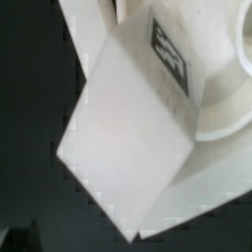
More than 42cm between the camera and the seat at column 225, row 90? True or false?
false

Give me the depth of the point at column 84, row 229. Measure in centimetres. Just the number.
23.2

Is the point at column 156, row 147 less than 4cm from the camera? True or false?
false

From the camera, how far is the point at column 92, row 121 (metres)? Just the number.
0.088

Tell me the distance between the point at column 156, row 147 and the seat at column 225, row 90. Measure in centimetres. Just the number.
10.2

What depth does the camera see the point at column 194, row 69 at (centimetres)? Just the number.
12.2

